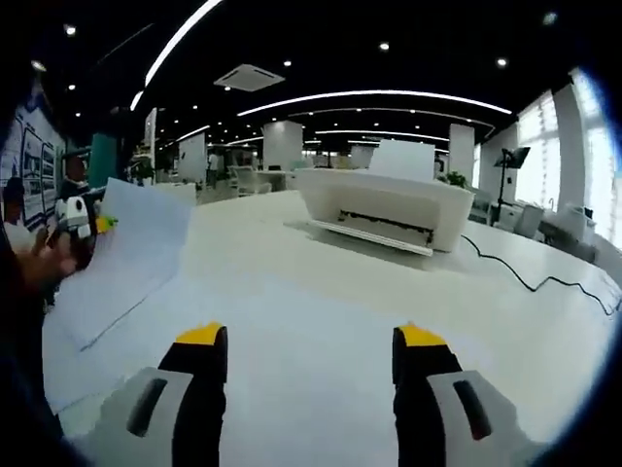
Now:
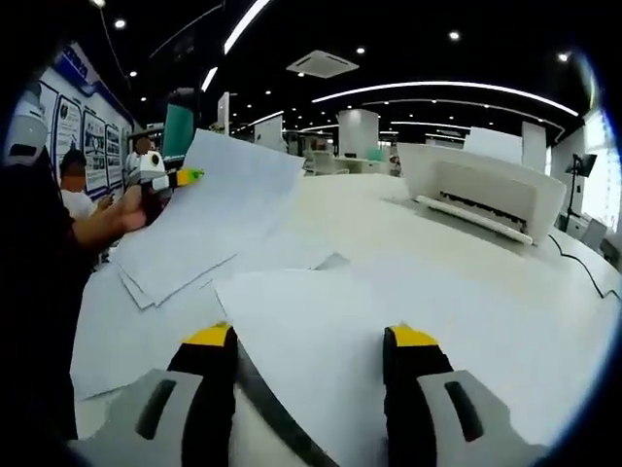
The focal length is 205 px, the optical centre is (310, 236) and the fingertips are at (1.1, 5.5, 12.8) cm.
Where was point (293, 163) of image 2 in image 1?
[189, 208]
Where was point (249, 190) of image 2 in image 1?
[152, 235]
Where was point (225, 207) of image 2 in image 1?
[136, 252]
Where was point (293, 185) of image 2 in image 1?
[188, 229]
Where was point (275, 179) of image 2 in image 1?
[174, 224]
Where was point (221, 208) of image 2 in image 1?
[132, 253]
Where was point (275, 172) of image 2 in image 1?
[174, 217]
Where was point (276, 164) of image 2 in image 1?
[175, 210]
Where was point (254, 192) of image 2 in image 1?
[158, 237]
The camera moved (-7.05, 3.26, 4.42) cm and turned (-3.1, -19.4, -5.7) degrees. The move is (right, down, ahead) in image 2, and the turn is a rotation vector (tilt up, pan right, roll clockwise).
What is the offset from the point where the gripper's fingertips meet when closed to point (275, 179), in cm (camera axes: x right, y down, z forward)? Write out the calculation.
Same point in image 1: (174, 224)
Lens distortion: too large to triangulate
Depth ≈ 31.3 cm
Right of the camera ≈ -5.5 cm
Down from the camera ≈ -9.1 cm
From the fingertips = (right, down, depth) − fingertips = (-5.5, -9.1, 31.3) − (1.1, 5.5, 12.8) = (-6.6, -14.6, 18.5) cm
Is that point where the fingertips would close? no
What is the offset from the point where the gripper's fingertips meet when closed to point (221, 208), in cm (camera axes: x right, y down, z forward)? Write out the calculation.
Same point in image 1: (132, 253)
Lens distortion: too large to triangulate
Depth ≈ 31.7 cm
Right of the camera ≈ -14.8 cm
Down from the camera ≈ -4.7 cm
From the fingertips = (right, down, depth) − fingertips = (-14.8, -4.7, 31.7) − (1.1, 5.5, 12.8) = (-15.9, -10.2, 18.9) cm
Is that point where the fingertips would close? no
